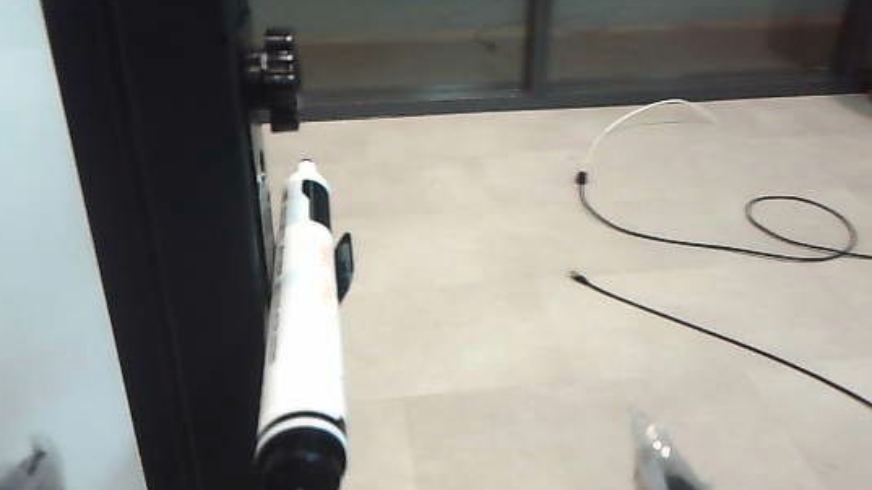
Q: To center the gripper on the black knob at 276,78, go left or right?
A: The black knob at 276,78? left.
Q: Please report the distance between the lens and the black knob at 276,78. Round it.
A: That's 6 in.
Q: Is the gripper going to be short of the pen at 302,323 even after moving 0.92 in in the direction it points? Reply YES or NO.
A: YES
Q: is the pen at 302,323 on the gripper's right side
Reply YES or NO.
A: NO
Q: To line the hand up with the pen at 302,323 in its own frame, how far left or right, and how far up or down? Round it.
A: Go 1 in left and 1 in down.
